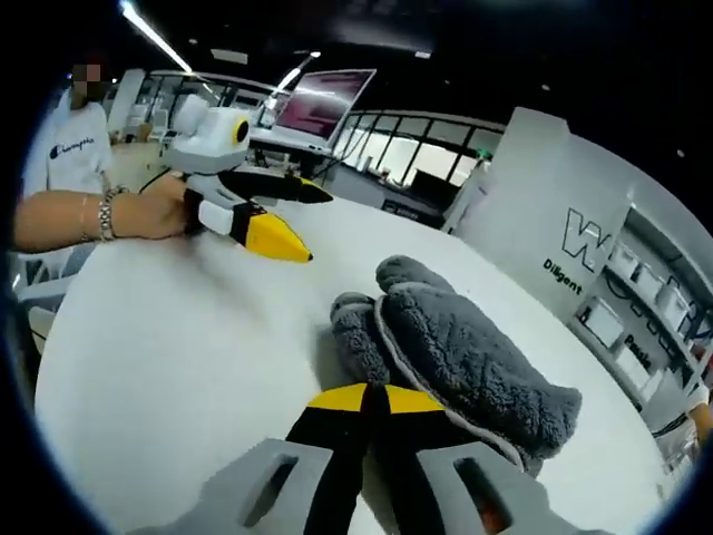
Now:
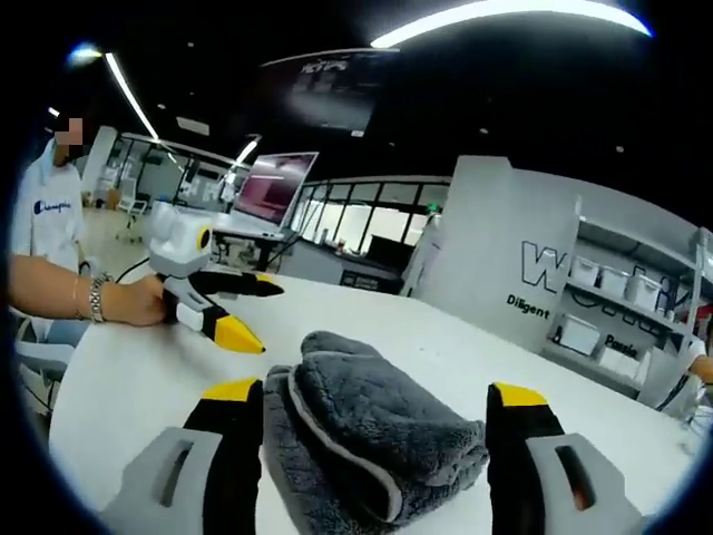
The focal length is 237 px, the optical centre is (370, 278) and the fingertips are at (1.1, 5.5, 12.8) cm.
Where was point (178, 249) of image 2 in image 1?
[207, 140]
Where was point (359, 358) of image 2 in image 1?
[448, 295]
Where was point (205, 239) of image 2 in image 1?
[242, 132]
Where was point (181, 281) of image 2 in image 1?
[208, 178]
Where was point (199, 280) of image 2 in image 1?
[232, 180]
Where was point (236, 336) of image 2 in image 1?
[275, 238]
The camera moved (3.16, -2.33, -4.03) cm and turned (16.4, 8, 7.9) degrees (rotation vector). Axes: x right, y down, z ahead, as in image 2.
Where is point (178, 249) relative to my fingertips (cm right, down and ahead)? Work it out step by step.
Match in image 1: (207, 140)
Lens distortion: too large to triangulate
Depth by eye ≈ 18.5 cm
Right of the camera ≈ -20.0 cm
Down from the camera ≈ -3.1 cm
Offset = (right, down, depth) − fingertips = (-20.0, -3.1, 18.5) − (1.1, 5.5, 12.8) = (-21.1, -8.6, 5.7) cm
If I closed now, would that point be between the fingertips? no
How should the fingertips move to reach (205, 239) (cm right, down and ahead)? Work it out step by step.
Match in image 1: (242, 132)
Lens distortion: too large to triangulate
Depth by eye ≈ 21.7 cm
Right of the camera ≈ -18.6 cm
Down from the camera ≈ -4.4 cm
Offset = (right, down, depth) − fingertips = (-18.6, -4.4, 21.7) − (1.1, 5.5, 12.8) = (-19.7, -9.9, 8.9) cm
If I closed now, would that point be between the fingertips? no
